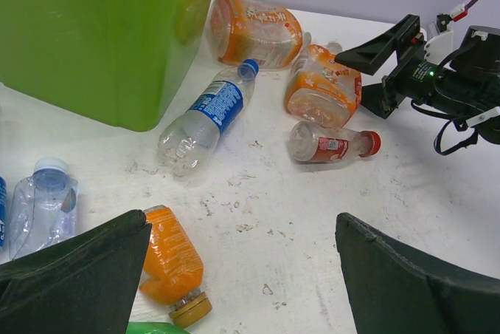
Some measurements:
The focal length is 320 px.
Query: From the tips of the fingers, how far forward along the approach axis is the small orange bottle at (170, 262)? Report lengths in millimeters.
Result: ~49 mm
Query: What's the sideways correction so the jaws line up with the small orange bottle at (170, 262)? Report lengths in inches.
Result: left 2.8 in
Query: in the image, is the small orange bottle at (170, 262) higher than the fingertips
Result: no
